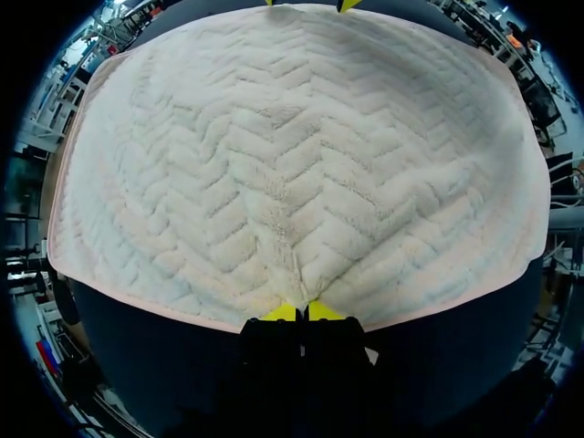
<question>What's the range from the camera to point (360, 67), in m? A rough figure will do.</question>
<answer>Roughly 0.09 m from the viewpoint.</answer>
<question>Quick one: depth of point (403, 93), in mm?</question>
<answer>Depth: 96 mm.</answer>
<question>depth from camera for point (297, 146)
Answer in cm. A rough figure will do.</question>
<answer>Approximately 10 cm.</answer>
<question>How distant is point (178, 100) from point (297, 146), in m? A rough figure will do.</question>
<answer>approx 0.10 m</answer>
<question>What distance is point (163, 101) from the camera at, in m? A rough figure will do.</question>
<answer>Point (163, 101) sits about 0.10 m away.</answer>
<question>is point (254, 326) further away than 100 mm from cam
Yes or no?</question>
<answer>no</answer>
